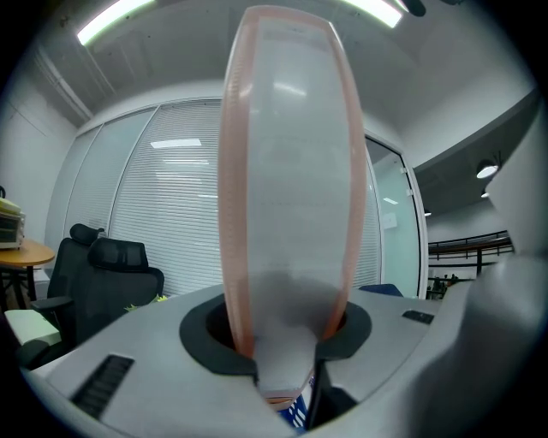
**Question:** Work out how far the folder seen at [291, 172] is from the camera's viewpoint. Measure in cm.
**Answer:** Approximately 4.5 centimetres.

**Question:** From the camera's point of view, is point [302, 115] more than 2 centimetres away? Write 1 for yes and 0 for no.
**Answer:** 1

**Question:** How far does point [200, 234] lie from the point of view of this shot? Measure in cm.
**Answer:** About 69.0 centimetres from the camera.

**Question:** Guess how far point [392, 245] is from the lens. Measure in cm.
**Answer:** Estimated at 121.9 centimetres.

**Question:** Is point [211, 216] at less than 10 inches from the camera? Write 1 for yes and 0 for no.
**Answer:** 0

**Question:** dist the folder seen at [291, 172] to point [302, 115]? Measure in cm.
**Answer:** Around 2.4 centimetres, point to point.

